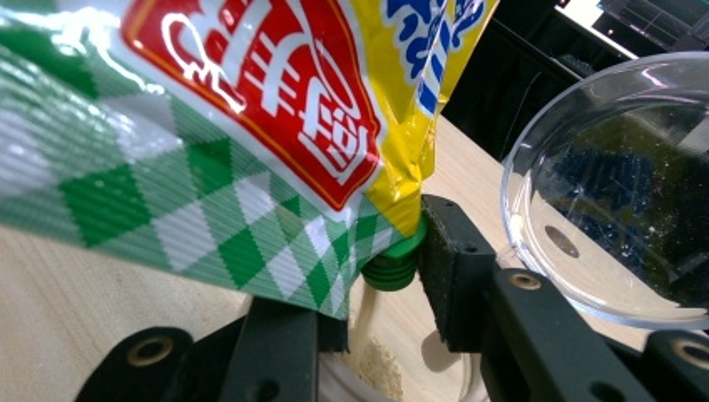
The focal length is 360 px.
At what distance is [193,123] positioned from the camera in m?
0.04

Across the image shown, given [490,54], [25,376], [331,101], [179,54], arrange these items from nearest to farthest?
1. [179,54]
2. [331,101]
3. [25,376]
4. [490,54]

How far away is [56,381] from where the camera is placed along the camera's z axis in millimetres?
129

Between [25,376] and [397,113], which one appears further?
[25,376]

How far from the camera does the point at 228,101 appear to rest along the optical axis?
47mm

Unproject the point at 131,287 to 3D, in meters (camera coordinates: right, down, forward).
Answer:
(-0.101, 0.039, 0.163)

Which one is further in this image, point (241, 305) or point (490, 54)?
point (490, 54)

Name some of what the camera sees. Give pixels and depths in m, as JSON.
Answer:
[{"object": "green screw cap", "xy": [390, 270], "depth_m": 0.096}]

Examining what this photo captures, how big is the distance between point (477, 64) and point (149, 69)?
2.06 metres

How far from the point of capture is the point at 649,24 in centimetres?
132.9

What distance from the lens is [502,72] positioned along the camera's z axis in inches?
71.30

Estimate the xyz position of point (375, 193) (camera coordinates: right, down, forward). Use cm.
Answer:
(0.4, -0.1, 7.5)

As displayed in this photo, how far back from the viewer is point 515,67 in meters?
1.76

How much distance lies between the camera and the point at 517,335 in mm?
62

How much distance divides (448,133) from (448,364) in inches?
15.66

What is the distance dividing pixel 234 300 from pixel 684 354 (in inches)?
6.70

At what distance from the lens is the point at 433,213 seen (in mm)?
94

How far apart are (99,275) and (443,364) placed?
0.550 feet
